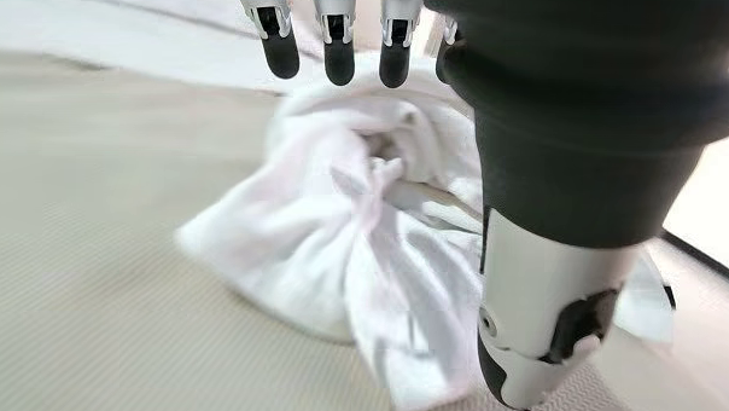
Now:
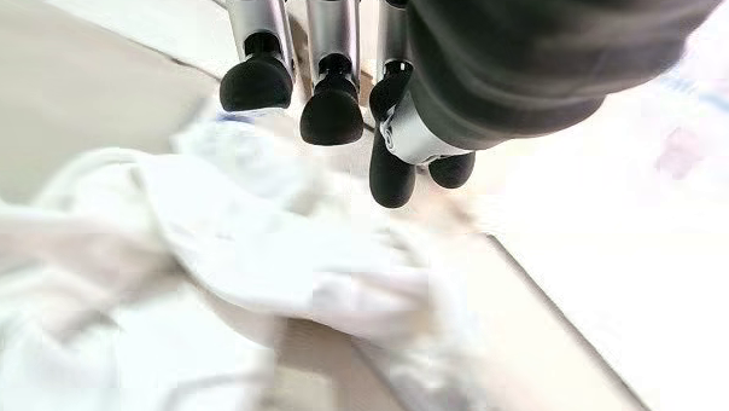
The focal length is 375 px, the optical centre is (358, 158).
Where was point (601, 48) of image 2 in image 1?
on the gripper
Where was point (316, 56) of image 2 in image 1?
moved
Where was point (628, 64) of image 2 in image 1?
on the gripper
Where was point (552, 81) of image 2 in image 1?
on the gripper
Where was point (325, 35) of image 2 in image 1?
moved
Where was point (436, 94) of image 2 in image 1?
on the gripper
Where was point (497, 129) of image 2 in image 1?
on the gripper
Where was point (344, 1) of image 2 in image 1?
moved
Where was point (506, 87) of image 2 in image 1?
on the gripper
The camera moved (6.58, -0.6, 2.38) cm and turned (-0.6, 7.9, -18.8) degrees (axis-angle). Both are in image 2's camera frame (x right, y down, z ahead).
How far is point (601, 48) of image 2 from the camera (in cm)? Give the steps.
Match in image 1: it moves with the camera, so can't triangulate
Estimated depth ≈ 5.5 cm
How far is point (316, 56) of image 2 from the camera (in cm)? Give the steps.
Match in image 1: it moved, so can't triangulate
Estimated depth ≈ 14.2 cm
